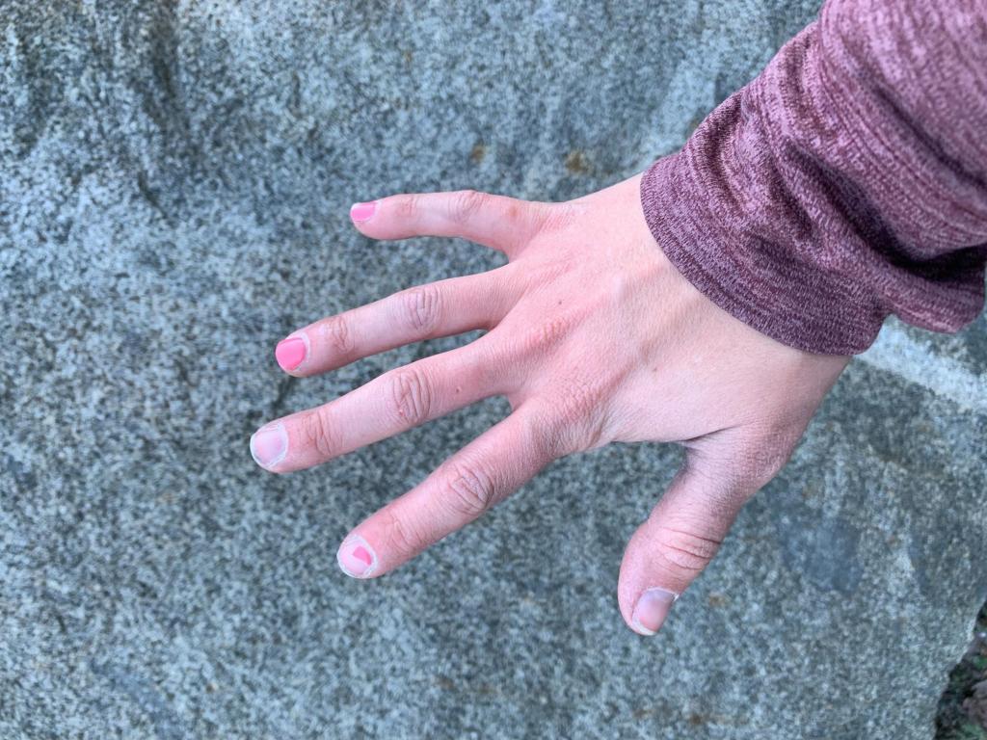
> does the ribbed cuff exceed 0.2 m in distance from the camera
yep
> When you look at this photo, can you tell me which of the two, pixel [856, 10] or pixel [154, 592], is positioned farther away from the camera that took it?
pixel [154, 592]
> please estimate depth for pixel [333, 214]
0.474 m
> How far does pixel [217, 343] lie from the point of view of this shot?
0.456 m
